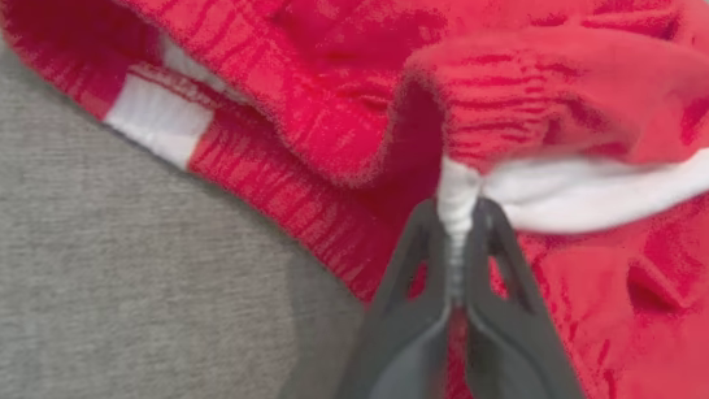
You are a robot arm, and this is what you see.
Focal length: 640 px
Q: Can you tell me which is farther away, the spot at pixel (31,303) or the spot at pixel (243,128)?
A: The spot at pixel (243,128), by depth.
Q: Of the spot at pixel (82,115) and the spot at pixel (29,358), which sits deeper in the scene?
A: The spot at pixel (82,115) is farther.
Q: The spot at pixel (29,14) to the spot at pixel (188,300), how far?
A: Just about 2.5 inches.
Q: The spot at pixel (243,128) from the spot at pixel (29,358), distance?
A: Around 2.3 inches.
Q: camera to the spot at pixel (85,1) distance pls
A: Depth: 5.3 inches.
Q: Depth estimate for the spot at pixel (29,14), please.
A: Looks like 5.1 inches.
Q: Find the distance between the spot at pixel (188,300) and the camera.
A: I'd say 5.2 inches.
